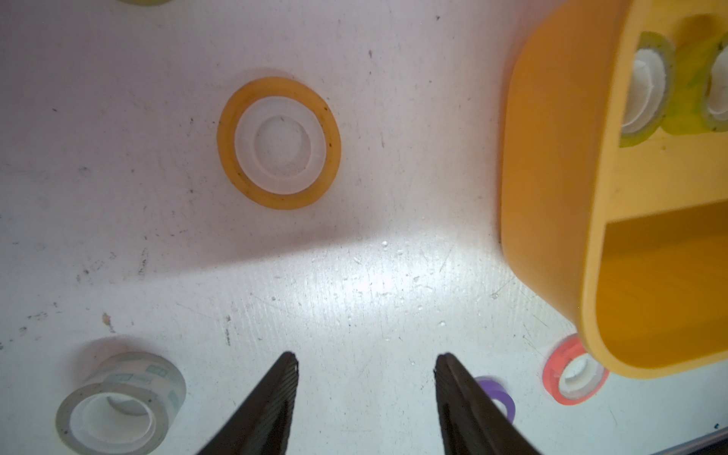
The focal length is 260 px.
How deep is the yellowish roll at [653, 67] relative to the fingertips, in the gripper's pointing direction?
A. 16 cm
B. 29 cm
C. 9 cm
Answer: C
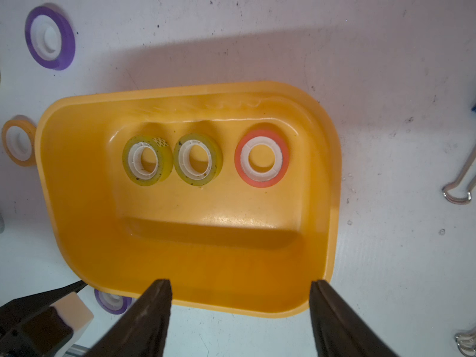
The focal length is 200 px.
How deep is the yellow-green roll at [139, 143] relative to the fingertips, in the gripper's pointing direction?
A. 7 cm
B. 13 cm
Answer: B
